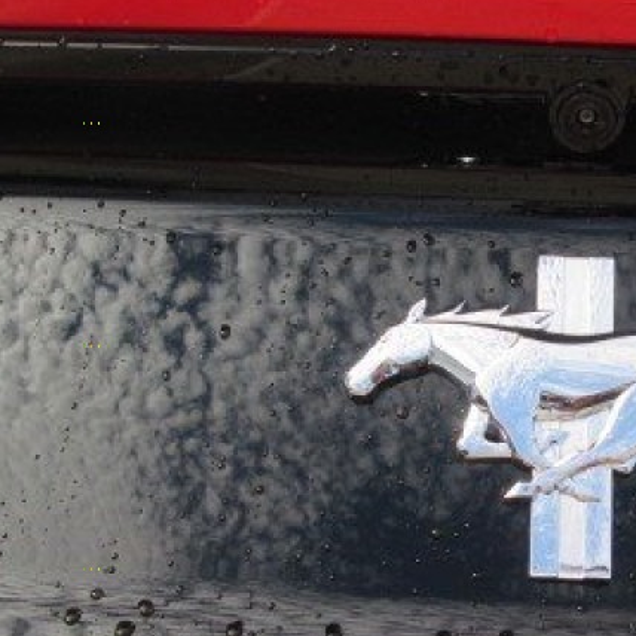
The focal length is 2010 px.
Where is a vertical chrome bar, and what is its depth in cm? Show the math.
Pixel: (560, 513)
Opposite edges: (572, 580), (575, 257)
Span in pixels = √((575 − 572)² + (580 − 257)²) = 323 px
Real span ≈ 10.1 cm
Distance from the camera = focal length × real span / span in pixels = 2010 × 10.1 / 323 = 62.9 cm
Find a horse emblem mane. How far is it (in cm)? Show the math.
Pixel: (485, 318)
Opposite edges: (409, 315), (550, 321)
Span in pixels = √((550 − 409)² + (321 − 315)²) = 141 px
Real span ≈ 4.4 cm
Distance from the camera = focal length × real span / span in pixels = 2010 × 4.4 / 141 = 62.7 cm
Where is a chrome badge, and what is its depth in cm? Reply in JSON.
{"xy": [569, 398], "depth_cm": 61.3}
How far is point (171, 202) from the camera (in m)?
0.65
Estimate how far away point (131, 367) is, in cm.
64.1
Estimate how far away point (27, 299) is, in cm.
64.6
